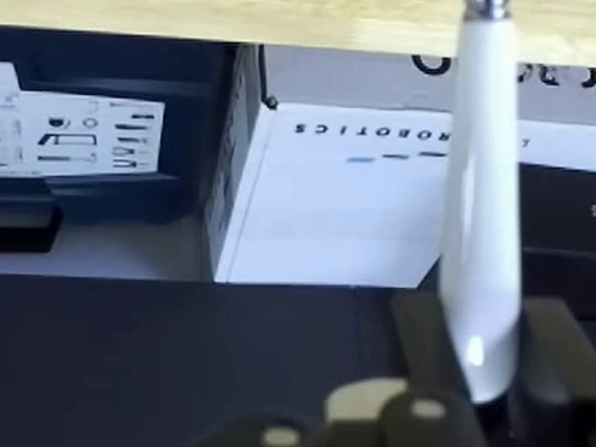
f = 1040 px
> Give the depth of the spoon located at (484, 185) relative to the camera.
Looks like 158 mm.
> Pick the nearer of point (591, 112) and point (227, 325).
That's point (591, 112).
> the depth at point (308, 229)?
843 mm from the camera.
